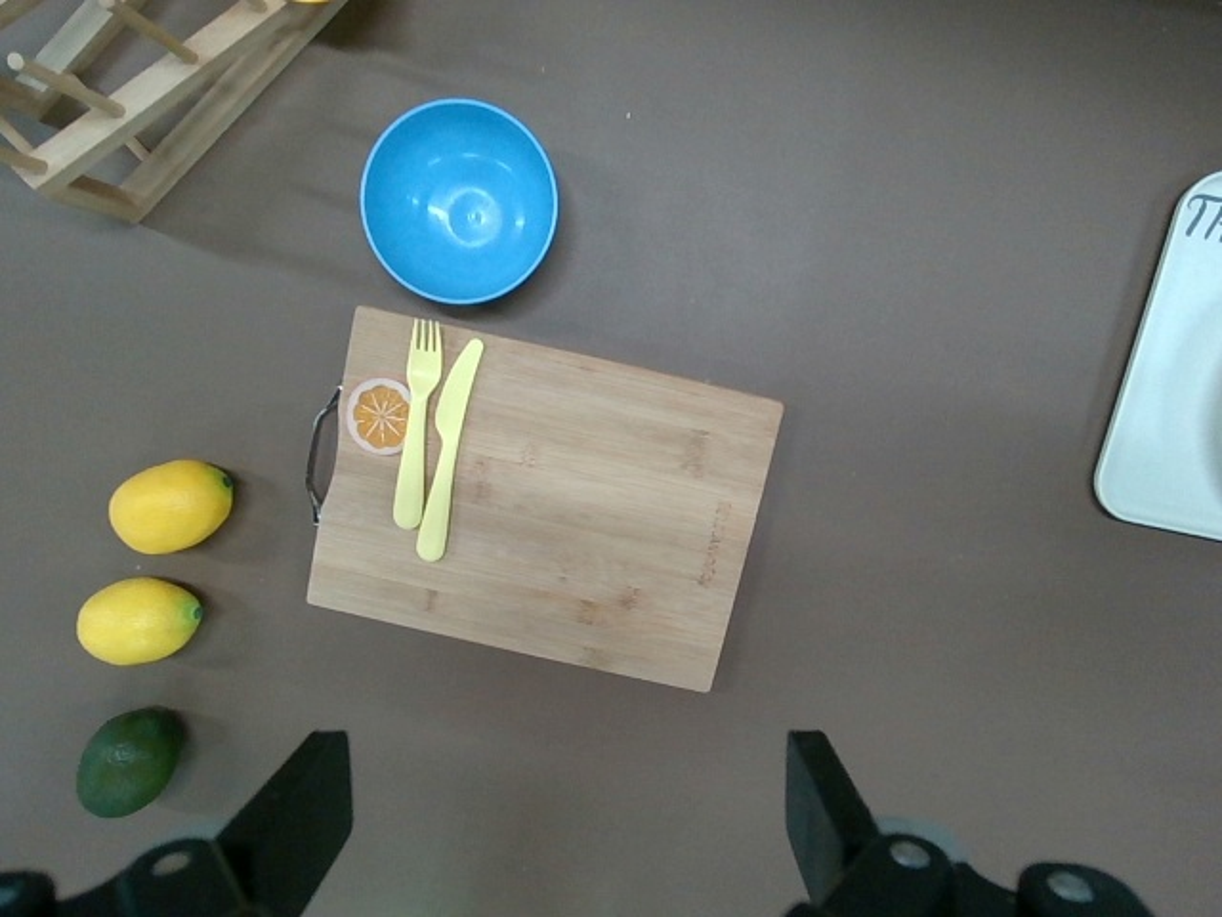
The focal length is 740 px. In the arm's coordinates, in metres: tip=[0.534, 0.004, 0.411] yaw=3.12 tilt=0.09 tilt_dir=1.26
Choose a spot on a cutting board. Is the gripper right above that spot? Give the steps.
Cutting board: at (608, 486)
Going straight down, the gripper lands at: (617, 455)
Offset right in the image ≈ -0.008 m
Offset up in the image ≈ -0.023 m
Image right, in the arm's axes = (cos(yaw), sin(yaw)) = (cos(3.12), sin(3.12)) = (-1.000, 0.022)
Image up, in the arm's axes = (-sin(yaw), cos(yaw)) = (-0.022, -1.000)
Move = offset right × image right + offset up × image up = -0.008 × (-1.000, 0.022) + (-0.023) × (-0.022, -1.000) = (0.009, 0.023) m
Target = tip + move = (0.534, 0.004) + (0.009, 0.023) = (0.543, 0.027) m
Length of the move = √(0.009² + 0.023²) = 0.025 m
Lined up (within 0.02 m)? 0.025 ≥ 0.02, so no
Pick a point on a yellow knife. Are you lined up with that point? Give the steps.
Yellow knife: at (451, 405)
Going straight down, the gripper lands at: (617, 455)
Offset right in the image ≈ -0.122 m
Offset up in the image ≈ 0.041 m
Image right, in the arm's axes = (cos(yaw), sin(yaw)) = (cos(3.12), sin(3.12)) = (-1.000, 0.022)
Image up, in the arm's axes = (-sin(yaw), cos(yaw)) = (-0.022, -1.000)
Move = offset right × image right + offset up × image up = -0.122 × (-1.000, 0.022) + 0.041 × (-0.022, -1.000) = (0.121, -0.044) m
Target = tip + move = (0.534, 0.004) + (0.121, -0.044) = (0.655, -0.040) m
Length of the move = √(0.121² + (-0.044)²) = 0.129 m
Lined up (within 0.02 m)? 0.129 ≥ 0.02, so no
